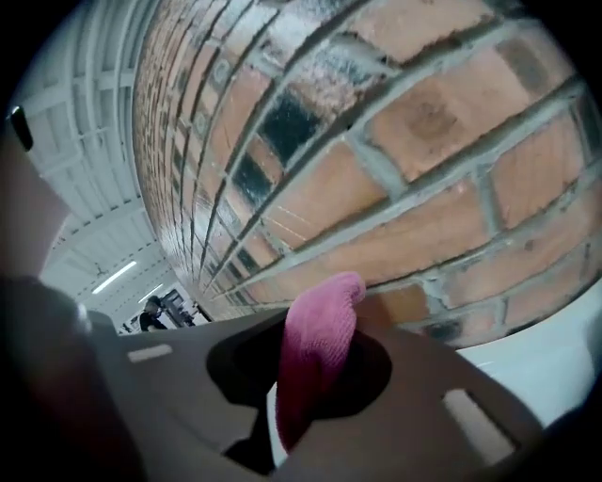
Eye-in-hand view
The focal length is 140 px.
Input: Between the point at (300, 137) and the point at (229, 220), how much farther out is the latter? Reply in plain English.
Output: by 0.096 m
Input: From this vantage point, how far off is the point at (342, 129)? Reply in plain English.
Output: The depth is 0.074 m.
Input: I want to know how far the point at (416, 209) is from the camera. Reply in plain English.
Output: It's 0.074 m away.
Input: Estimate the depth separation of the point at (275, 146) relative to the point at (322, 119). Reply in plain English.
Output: Approximately 0.025 m.
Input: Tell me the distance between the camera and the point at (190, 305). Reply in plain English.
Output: About 2.420 m from the camera.
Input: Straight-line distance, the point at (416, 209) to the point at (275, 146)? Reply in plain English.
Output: Just about 0.111 m.
